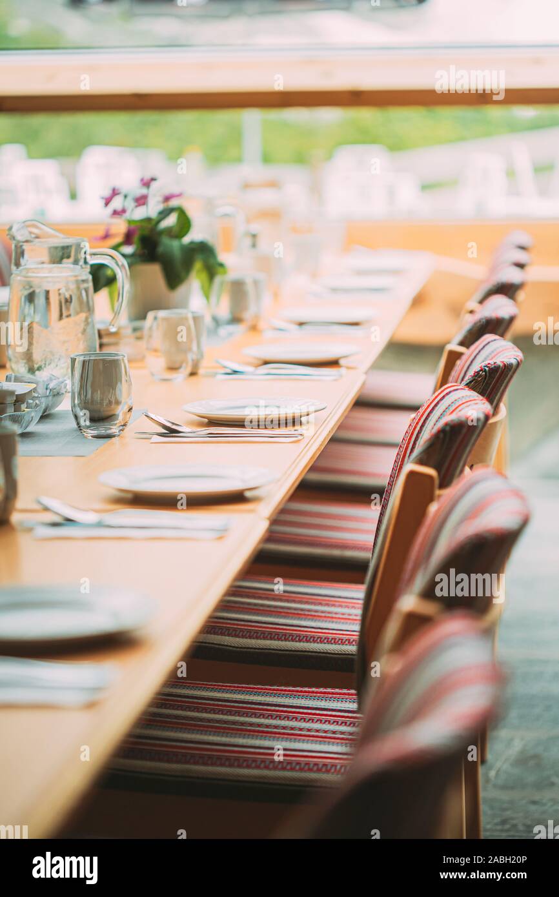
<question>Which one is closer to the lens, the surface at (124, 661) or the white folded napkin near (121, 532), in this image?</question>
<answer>Looks like the surface at (124, 661).</answer>
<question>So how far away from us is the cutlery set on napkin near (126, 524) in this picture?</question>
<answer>The depth is 5.3 feet.</answer>
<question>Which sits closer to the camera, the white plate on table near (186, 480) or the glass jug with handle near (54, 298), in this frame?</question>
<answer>That's the white plate on table.</answer>
